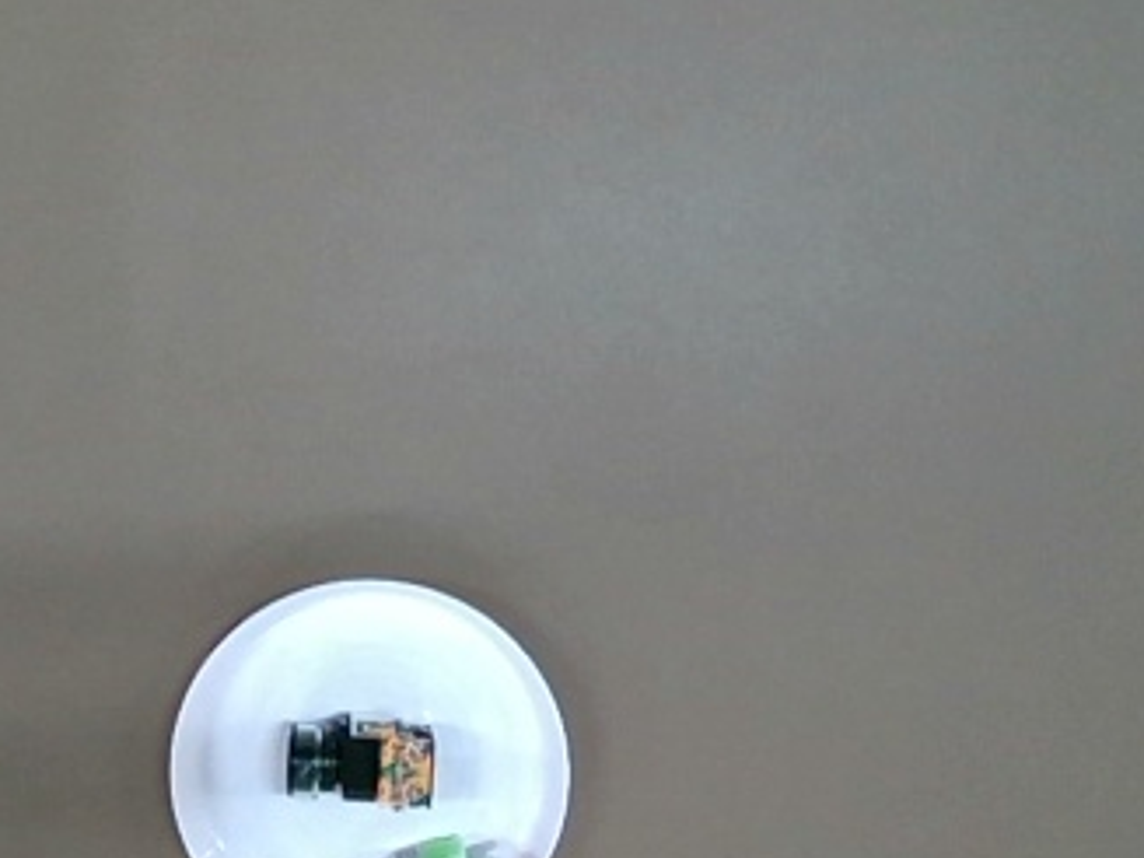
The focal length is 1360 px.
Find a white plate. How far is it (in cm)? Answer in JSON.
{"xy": [400, 649], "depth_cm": 63.1}
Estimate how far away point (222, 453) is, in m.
0.627
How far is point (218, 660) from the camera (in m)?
0.624
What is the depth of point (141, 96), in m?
0.606
